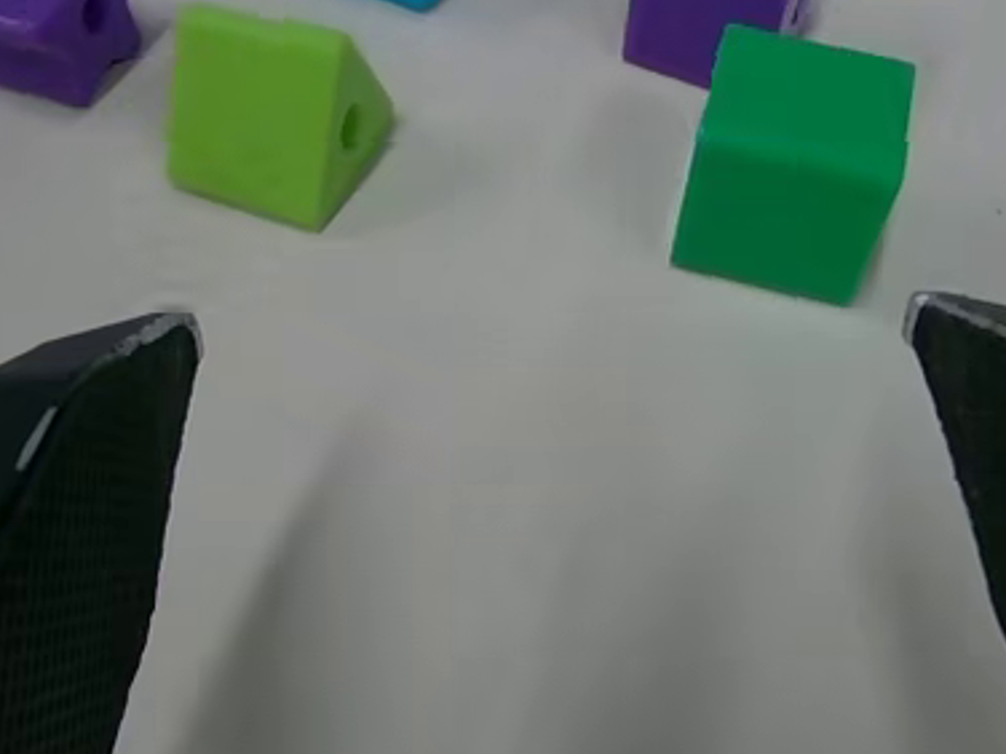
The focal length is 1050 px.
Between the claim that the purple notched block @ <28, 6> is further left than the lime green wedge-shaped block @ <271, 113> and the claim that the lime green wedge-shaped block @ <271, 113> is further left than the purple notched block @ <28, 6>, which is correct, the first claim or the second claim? The first claim.
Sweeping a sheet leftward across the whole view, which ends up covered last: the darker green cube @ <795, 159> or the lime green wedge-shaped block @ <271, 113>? The lime green wedge-shaped block.
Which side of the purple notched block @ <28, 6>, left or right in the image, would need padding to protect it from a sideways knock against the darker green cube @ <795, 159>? Right.
